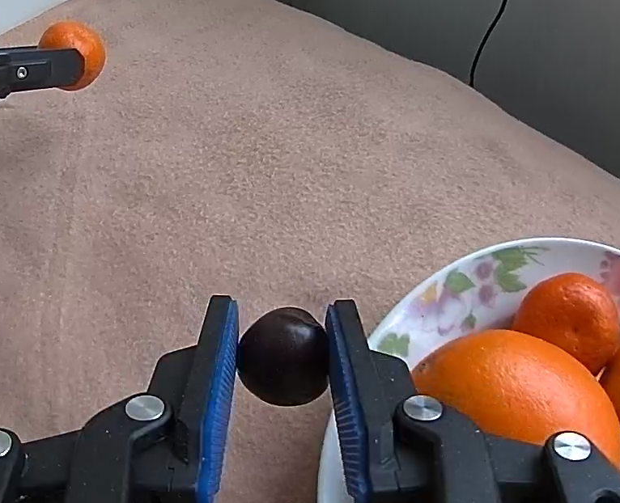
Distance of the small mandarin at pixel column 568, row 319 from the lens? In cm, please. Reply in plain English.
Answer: Seen from the camera, the small mandarin at pixel column 568, row 319 lies at a depth of 15.3 cm.
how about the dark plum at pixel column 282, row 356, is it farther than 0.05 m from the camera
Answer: Yep.
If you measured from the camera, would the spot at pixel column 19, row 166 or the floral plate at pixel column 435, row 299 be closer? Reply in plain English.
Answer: In the comparison between the spot at pixel column 19, row 166 and the floral plate at pixel column 435, row 299, the closer to the camera is the floral plate at pixel column 435, row 299.
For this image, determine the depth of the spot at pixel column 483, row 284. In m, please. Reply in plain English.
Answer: The spot at pixel column 483, row 284 appears at a camera distance of 0.181 m.
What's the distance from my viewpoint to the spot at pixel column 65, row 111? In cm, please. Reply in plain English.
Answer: Looking through the camera, the spot at pixel column 65, row 111 is about 27.1 cm away.
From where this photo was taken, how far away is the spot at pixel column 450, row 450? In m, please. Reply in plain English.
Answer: The estimated depth of the spot at pixel column 450, row 450 from the camera is 0.073 m.
